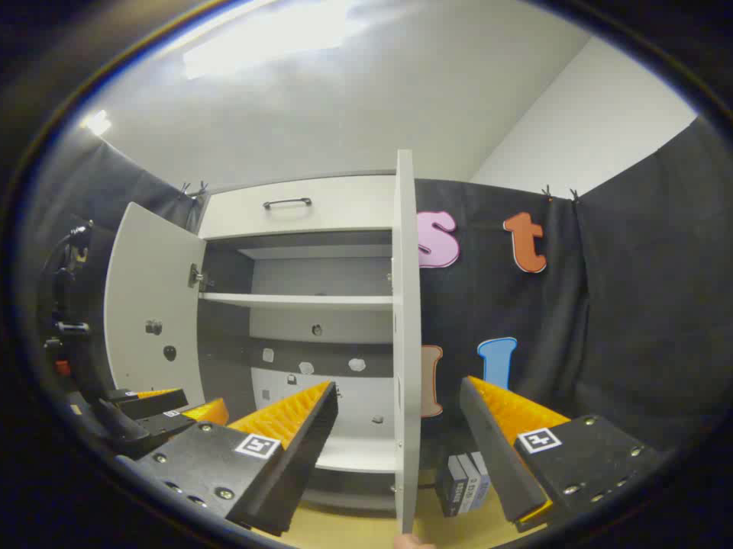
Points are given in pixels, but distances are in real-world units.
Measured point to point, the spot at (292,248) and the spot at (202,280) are 265 mm apart.
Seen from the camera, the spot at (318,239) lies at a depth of 533 mm.
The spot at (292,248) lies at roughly 652 mm from the camera.
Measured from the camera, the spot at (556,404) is 632 mm away.
